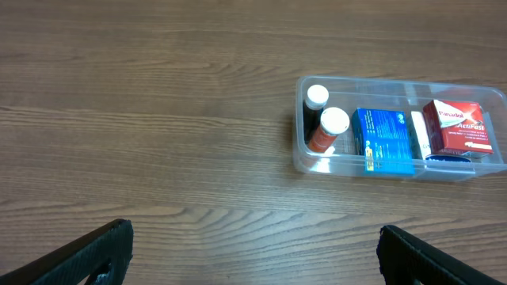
[request] For someone standing behind the camera and looking the same way, is the blue box at (379, 125) to their left or right? Return JSON.
[reply] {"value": "right"}
[request] A case fits the blue box at (379, 125) snugly. Would there be room to spare if the white cap at (318, 94) were put in it instead? Return JSON.
[reply] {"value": "yes"}
